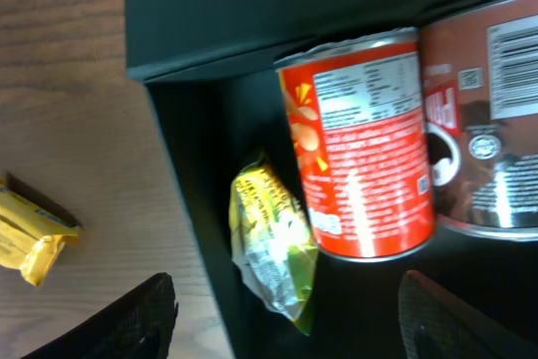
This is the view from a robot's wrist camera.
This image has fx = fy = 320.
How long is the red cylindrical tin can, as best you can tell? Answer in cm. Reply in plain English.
Estimated 9.9 centimetres.

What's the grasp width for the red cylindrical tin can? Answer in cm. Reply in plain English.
Approximately 6.1 centimetres.

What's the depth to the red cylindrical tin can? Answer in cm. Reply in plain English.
Depth: 14.0 centimetres.

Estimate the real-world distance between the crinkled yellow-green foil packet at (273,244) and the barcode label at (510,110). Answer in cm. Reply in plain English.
Roughly 13.3 centimetres in a straight line.

